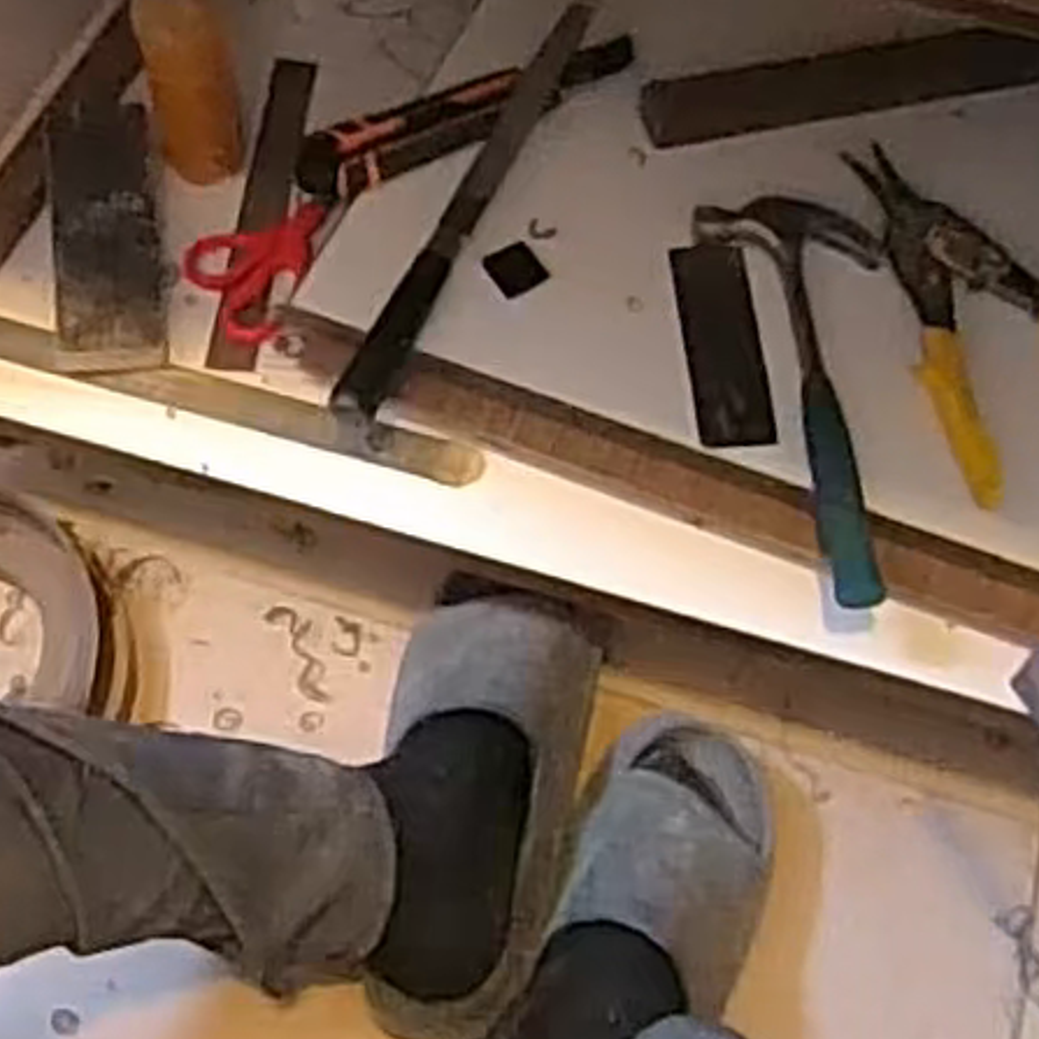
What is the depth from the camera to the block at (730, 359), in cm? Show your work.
Opposite edges: (704, 239), (740, 451)
Actual size across the view ≈ 11.9 cm
Size in the image = √((740 − 704)² + (451 − 239)²) = 215 px
Focal length ≈ 1490 px
Depth = focal length × actual size / size in the image = 1490 × 11.9 / 215 = 82.5 cm
